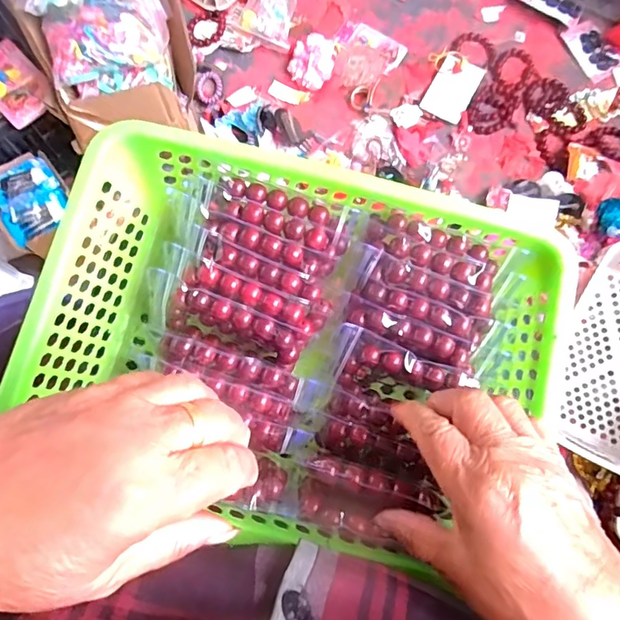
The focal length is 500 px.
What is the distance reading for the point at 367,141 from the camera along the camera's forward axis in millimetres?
890

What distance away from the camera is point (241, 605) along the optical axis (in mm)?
221

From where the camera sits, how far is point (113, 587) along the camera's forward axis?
0.613 feet

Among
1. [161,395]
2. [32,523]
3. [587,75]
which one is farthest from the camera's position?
[587,75]

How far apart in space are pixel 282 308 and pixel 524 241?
0.169 m

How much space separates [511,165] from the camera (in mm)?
933

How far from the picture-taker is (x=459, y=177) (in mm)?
912

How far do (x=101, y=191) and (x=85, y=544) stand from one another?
22.6 cm

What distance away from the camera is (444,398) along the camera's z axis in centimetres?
28.0

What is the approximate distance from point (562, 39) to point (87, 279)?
1.096m

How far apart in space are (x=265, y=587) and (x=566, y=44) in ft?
3.836

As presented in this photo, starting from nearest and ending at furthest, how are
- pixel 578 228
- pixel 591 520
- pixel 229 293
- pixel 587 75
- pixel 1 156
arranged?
pixel 591 520
pixel 229 293
pixel 1 156
pixel 578 228
pixel 587 75

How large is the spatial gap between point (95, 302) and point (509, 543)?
0.939ft

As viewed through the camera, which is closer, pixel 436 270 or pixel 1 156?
pixel 436 270

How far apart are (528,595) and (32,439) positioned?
21.0 centimetres

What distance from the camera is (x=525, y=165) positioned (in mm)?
935

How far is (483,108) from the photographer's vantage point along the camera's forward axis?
954 millimetres

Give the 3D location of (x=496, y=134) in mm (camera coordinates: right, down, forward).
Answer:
(357, -336, 952)

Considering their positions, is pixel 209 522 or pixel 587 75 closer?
pixel 209 522

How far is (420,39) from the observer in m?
1.006

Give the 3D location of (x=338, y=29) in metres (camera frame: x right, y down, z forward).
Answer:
(0.057, -0.563, 0.996)

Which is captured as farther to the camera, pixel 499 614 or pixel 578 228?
pixel 578 228

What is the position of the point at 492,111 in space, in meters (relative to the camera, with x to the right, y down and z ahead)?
(0.350, -0.382, 0.957)
